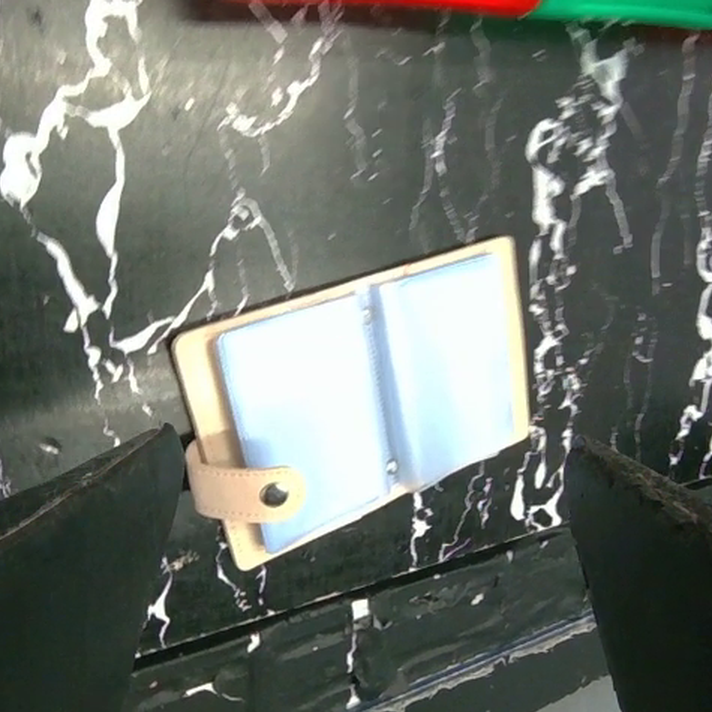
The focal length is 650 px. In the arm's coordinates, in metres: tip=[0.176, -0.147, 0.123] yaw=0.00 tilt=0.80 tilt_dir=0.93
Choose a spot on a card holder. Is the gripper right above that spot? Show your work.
Card holder: pixel (356, 385)
Where the gripper would land: (223, 351)
Error right in the image: about 0.056 m
Error up in the image: about -0.022 m
Image right, in the arm's axes = (cos(yaw), sin(yaw)) = (cos(0.00), sin(0.00)) = (1.000, 0.000)
Image up, in the arm's axes = (-sin(yaw), cos(yaw)) = (0.000, 1.000)
Move = error right * image right + error up * image up = 0.056 * (1.000, 0.000) + (-0.022) * (0.000, 1.000) = (0.056, -0.022) m
Target = tip + move = (0.176, -0.147) + (0.056, -0.022) = (0.232, -0.169) m
Length of the move = sqrt(0.056^2 + (-0.022)^2) = 0.060 m
Lined up (within 0.02 m)? 0.060 >= 0.02, so no
